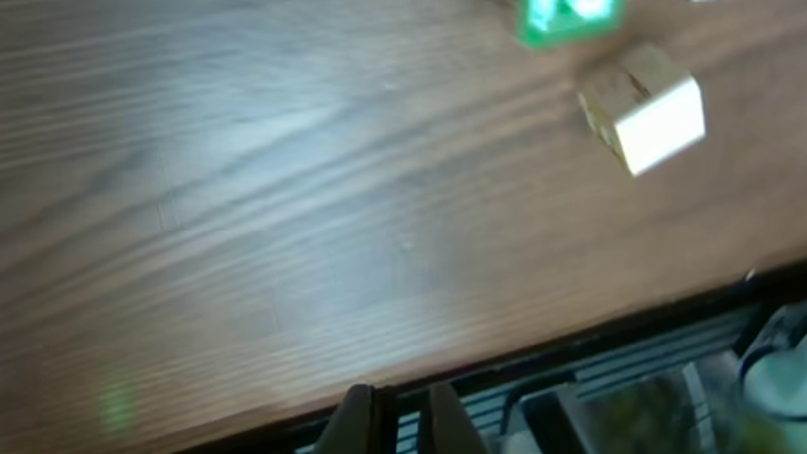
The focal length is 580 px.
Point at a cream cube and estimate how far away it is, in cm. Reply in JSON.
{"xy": [641, 99], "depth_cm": 19.8}
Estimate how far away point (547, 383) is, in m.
0.359
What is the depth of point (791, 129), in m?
0.275
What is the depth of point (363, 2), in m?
0.171
